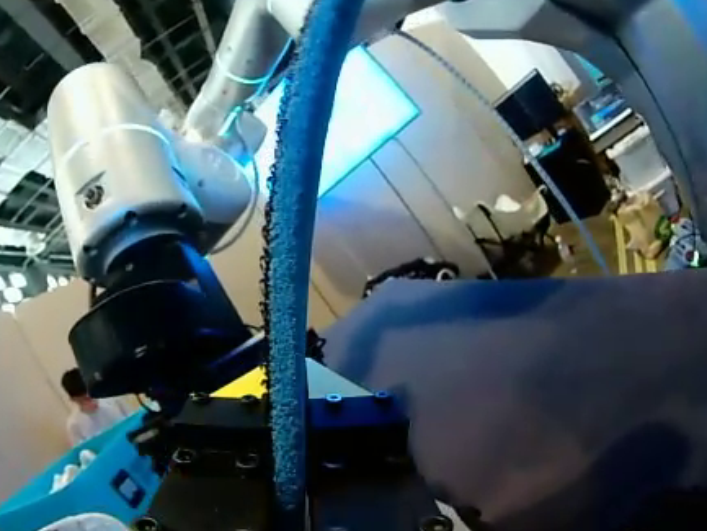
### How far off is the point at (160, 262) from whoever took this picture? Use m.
It's 0.179 meters away.

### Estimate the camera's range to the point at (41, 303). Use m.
1.806 meters.

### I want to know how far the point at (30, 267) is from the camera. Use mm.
It's roughly 4542 millimeters from the lens.

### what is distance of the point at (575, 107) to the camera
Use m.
It's about 1.590 meters away.

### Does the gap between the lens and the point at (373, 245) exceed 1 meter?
yes

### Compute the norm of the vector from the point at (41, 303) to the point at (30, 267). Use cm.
Straight line: 476.9 centimeters.

